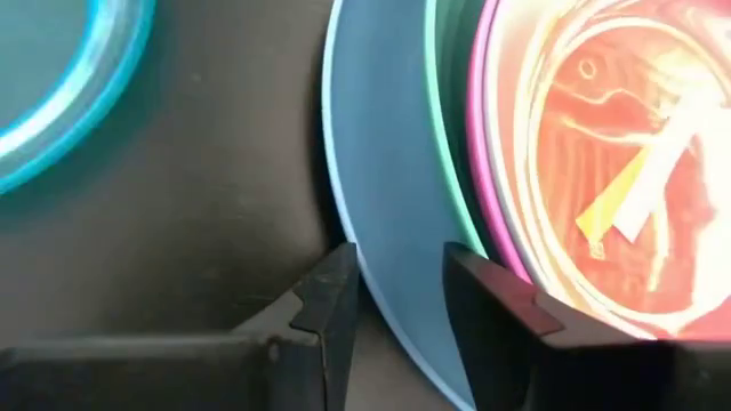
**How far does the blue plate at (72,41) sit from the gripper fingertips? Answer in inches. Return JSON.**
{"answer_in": 4.8}

